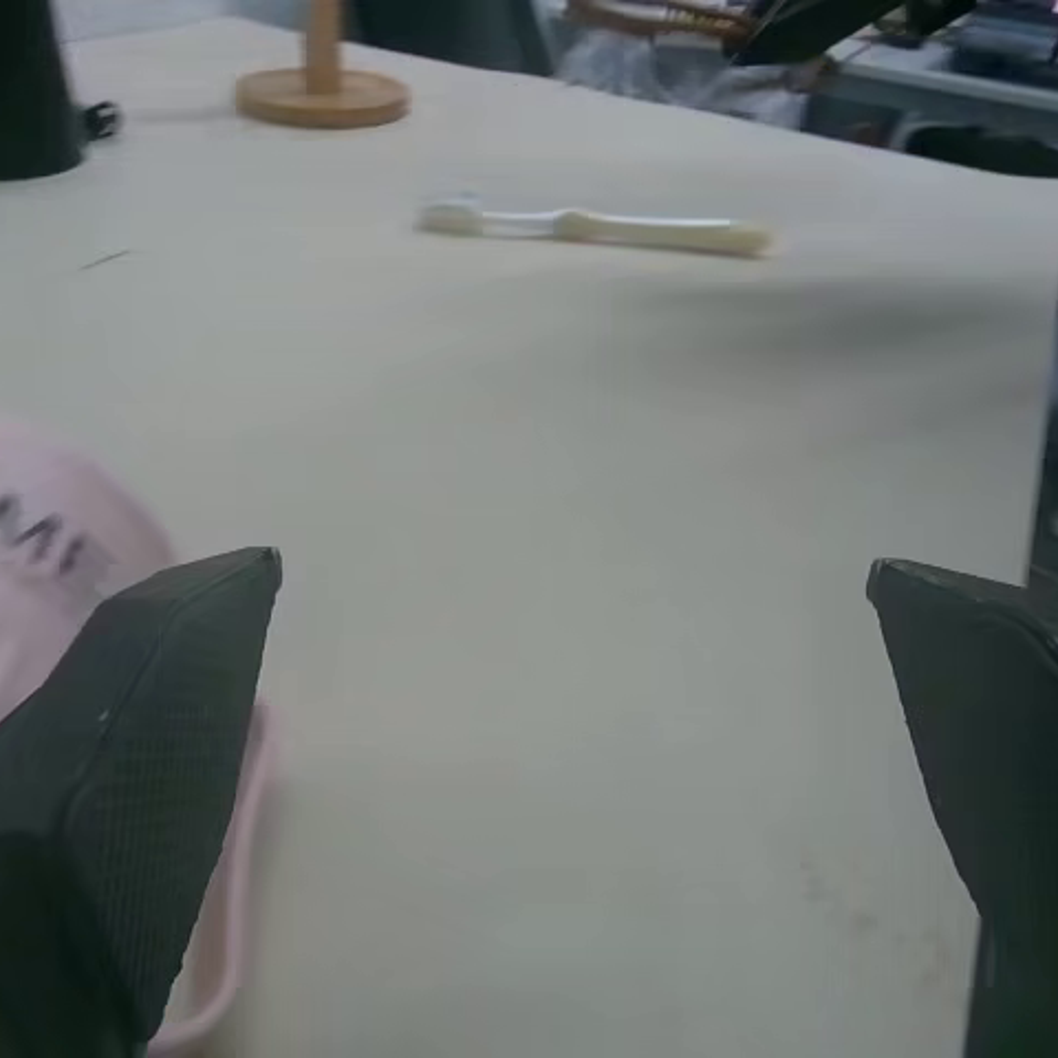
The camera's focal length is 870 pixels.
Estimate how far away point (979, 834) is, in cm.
7.5
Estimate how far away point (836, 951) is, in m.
0.174
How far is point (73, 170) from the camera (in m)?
0.491
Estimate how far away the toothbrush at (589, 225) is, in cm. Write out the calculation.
True size ≈ 18.1 cm
Edge pixels: (420, 212), (769, 239)
Apparent size = √((769 - 420)² + (239 - 212)²) = 350 px
Depth = focal length · true size / apparent size = 870 · 18.1 / 350 = 45.0 cm
